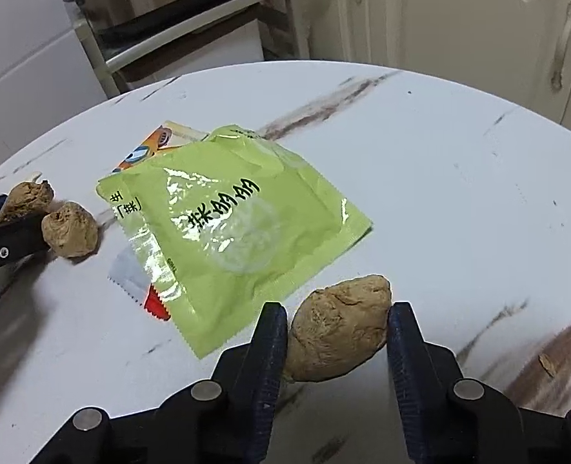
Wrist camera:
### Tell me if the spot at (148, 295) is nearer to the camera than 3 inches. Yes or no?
no

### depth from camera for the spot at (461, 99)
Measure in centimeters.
Its depth is about 19.2 centimeters.

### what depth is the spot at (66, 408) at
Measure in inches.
5.2 inches from the camera.

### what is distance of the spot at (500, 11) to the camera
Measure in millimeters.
About 453 millimeters.

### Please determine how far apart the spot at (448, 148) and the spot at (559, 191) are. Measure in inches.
The distance is about 2.2 inches.

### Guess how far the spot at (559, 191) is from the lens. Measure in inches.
5.7 inches or so.

